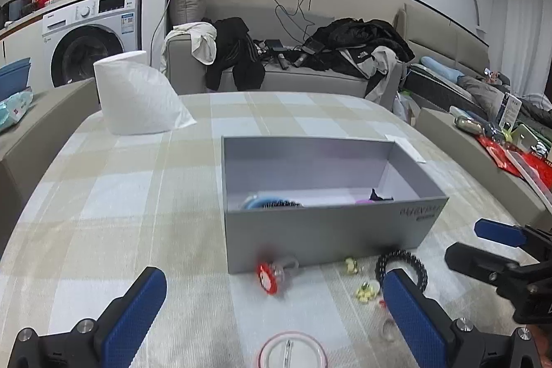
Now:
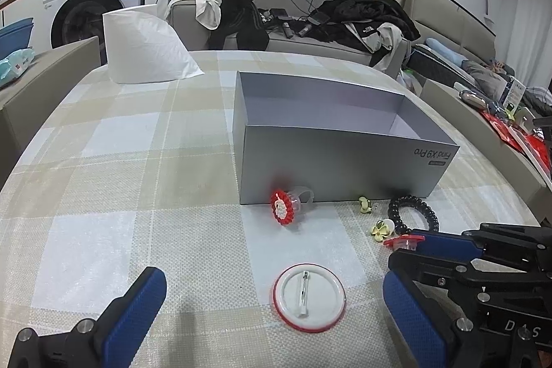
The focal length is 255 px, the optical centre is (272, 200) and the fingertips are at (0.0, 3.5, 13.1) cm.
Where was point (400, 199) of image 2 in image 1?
[387, 256]
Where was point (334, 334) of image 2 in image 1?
out of view
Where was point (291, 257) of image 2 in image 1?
[275, 326]
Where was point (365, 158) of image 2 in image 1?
[349, 226]
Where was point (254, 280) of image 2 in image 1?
[241, 348]
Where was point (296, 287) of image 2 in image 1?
[280, 355]
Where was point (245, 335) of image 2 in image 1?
out of view
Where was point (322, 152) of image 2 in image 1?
[304, 226]
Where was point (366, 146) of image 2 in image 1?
[350, 216]
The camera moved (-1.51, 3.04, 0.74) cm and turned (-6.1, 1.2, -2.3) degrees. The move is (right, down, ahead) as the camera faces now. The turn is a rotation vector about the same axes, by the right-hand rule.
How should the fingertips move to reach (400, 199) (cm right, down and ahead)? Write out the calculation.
Match in image 1: (387, 256)
Lens distortion: too large to triangulate
Depth ≈ 19.7 cm
Right of the camera ≈ 10.8 cm
Down from the camera ≈ -0.1 cm
From the fingertips = (right, down, depth) − fingertips = (10.8, -0.1, 19.7) − (0.0, 3.5, 13.1) = (10.8, -3.6, 6.6) cm
Between the fingers? no
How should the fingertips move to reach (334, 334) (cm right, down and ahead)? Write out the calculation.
Match in image 1: out of view, so can't triangulate
Depth ≈ 12.2 cm
Right of the camera ≈ 3.3 cm
Down from the camera ≈ 7.3 cm
From the fingertips = (right, down, depth) − fingertips = (3.3, 7.3, 12.2) − (0.0, 3.5, 13.1) = (3.3, 3.8, -0.9) cm
Between the fingers? no
